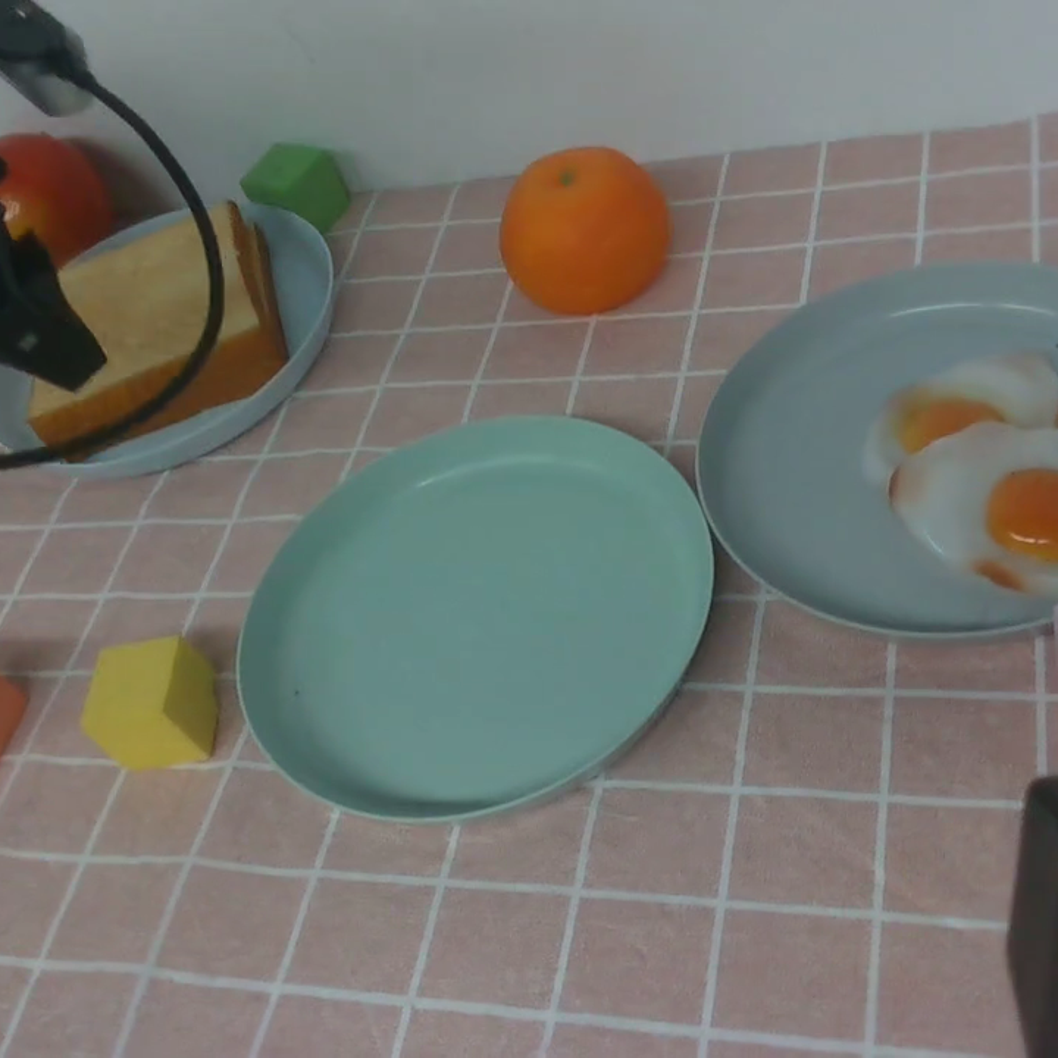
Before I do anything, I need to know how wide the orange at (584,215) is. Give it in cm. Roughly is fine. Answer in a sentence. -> The breadth of the orange at (584,215) is about 8 cm.
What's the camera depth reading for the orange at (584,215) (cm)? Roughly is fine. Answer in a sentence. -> The distance between the camera and the orange at (584,215) comes out to 57 cm.
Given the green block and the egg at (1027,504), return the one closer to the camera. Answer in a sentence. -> Between the green block and the egg at (1027,504), the one that comes first in depth is the egg.
